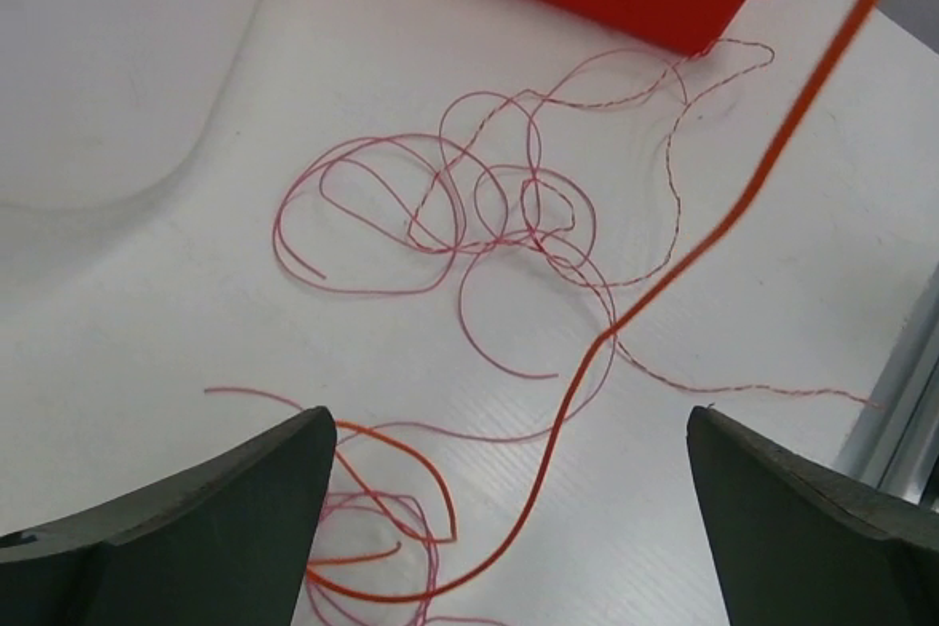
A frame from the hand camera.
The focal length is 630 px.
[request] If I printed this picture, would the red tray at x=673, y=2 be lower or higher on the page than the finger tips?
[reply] higher
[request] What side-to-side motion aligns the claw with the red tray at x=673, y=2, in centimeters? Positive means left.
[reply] -10.0
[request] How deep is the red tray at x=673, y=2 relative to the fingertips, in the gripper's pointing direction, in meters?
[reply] 0.335
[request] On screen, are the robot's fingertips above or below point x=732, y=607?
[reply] above
